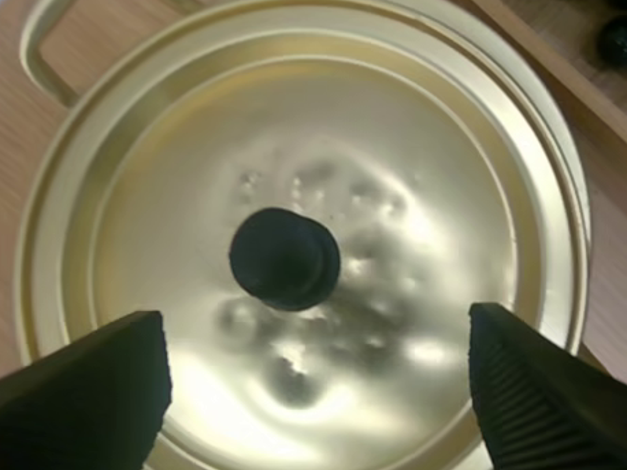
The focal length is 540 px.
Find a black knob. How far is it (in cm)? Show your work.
Location: (286, 258)
Edges: (267, 305), (302, 217)
Apparent size = sqrt((302 - 267)**2 + (305 - 217)**2) = 95 px
Actual size ~ 2.4 cm
Depth = focal length * actual size / apparent size = 540 * 2.4 / 95 = 13.6 cm
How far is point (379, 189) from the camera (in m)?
0.163
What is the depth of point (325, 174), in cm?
16.4
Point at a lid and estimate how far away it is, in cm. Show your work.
Location: (385, 156)
Edges: (17, 257), (586, 257)
Apparent size = 586 - 17 = 569 px
Actual size ~ 17.3 cm
Depth = focal length * actual size / apparent size = 540 * 17.3 / 569 = 16.4 cm
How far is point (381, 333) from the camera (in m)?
0.156
